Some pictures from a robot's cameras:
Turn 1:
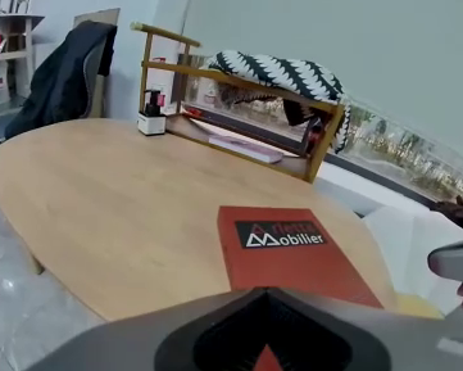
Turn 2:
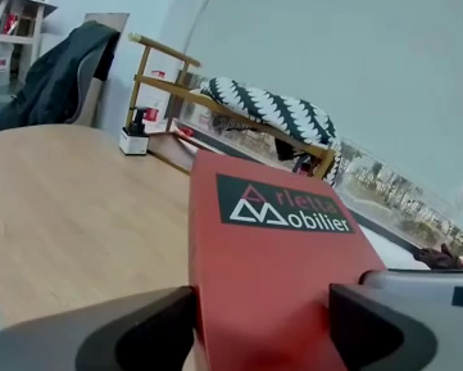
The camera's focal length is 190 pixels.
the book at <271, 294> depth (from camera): 3.3 inches.
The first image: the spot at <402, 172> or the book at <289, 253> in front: The book at <289, 253>.
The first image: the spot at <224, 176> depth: 17.8 inches.
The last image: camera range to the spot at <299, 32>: 29.3 inches.
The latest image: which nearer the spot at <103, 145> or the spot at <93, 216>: The spot at <93, 216>.
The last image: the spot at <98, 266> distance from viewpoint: 9.1 inches.
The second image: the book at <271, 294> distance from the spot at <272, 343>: 0.9 inches.
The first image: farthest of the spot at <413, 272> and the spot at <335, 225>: The spot at <413, 272>.
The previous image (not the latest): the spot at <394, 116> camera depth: 27.0 inches.
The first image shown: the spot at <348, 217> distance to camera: 15.8 inches.
